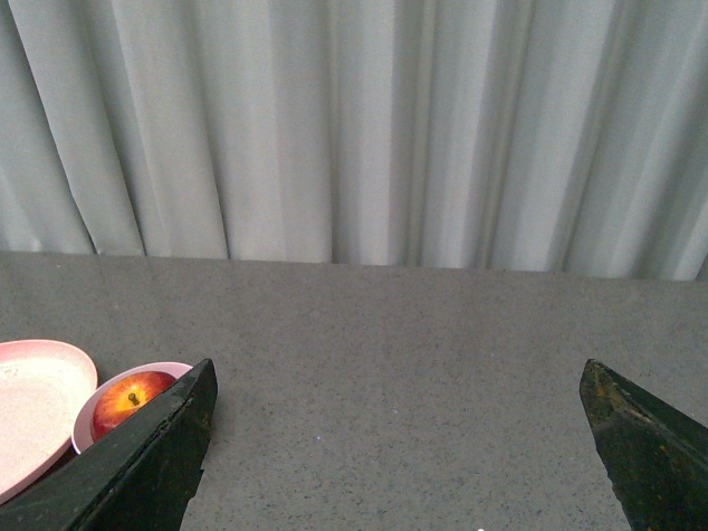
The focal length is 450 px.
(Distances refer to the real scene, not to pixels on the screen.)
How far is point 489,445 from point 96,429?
1.197ft

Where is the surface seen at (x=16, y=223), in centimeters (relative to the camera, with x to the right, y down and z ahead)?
(-57.2, -7.2, 74.6)

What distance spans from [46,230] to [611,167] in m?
0.92

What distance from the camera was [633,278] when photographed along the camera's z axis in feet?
2.33

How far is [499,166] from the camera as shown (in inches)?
27.05

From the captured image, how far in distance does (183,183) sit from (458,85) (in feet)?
1.40

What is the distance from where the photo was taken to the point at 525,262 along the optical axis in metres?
0.74

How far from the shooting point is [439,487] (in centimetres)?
38.9

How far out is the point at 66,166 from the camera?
2.179ft

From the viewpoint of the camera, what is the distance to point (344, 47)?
0.60 m

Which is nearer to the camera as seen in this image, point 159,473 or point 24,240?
point 159,473

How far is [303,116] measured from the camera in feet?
2.05

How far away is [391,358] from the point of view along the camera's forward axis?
53.8cm

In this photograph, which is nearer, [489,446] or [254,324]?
[489,446]

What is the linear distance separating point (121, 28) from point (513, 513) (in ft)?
2.27

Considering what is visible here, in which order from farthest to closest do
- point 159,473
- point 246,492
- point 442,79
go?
point 442,79 > point 246,492 > point 159,473

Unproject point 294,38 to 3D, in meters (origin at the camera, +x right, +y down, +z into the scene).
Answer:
(-0.077, -0.292, 0.572)

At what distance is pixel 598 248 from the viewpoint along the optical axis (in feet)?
2.39

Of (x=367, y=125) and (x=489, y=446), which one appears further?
(x=367, y=125)

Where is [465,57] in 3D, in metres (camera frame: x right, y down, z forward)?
(0.148, -0.278, 0.594)

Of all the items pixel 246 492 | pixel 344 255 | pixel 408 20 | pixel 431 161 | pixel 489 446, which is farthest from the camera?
pixel 344 255

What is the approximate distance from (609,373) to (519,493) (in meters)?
0.35

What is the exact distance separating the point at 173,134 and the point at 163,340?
0.29 meters
